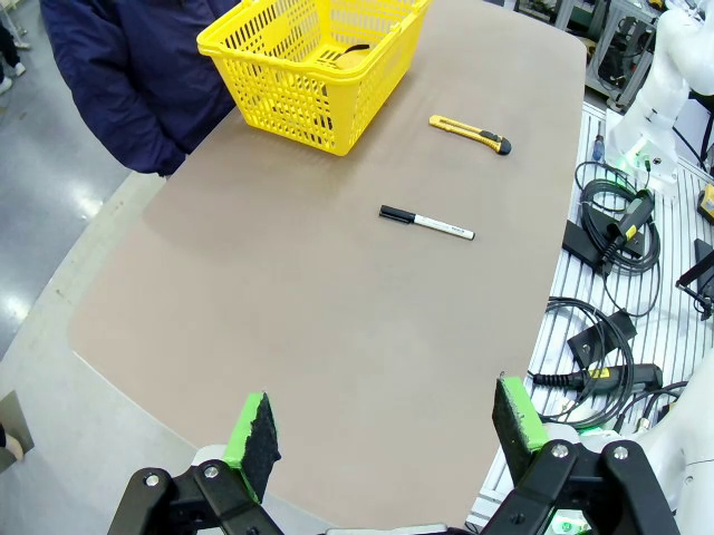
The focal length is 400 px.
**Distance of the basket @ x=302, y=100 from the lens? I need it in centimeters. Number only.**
50.4

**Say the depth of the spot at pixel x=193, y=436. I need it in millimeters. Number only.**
431

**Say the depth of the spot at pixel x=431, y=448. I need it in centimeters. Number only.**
43.0

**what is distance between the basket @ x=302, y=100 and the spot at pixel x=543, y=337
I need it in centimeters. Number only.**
53.3

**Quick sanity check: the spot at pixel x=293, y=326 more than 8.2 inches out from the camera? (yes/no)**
Yes

